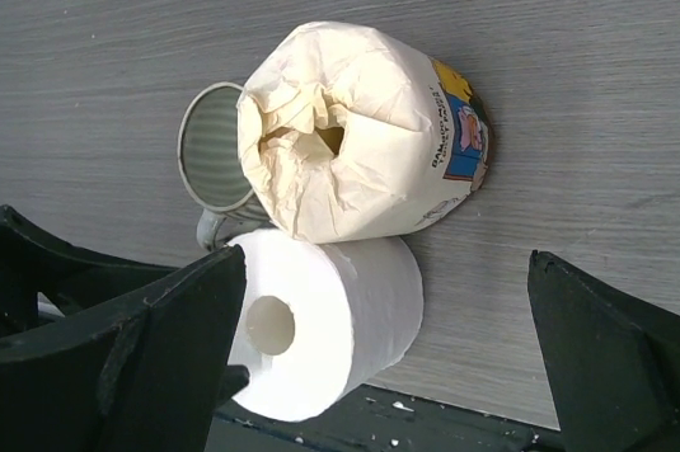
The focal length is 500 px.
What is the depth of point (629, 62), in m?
0.292
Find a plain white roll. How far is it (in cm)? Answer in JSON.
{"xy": [332, 314], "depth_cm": 26.5}
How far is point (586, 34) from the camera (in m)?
0.302
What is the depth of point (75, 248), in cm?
27.9
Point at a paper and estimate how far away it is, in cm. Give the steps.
Pixel: (362, 136)
Opposite edges: (354, 25), (373, 236)
Apparent size = sqrt((373 - 354)**2 + (236 - 25)**2) = 212 px
Real size ~ 10.7 cm
Depth = focal length * real size / apparent size = 500 * 10.7 / 212 = 25.2 cm
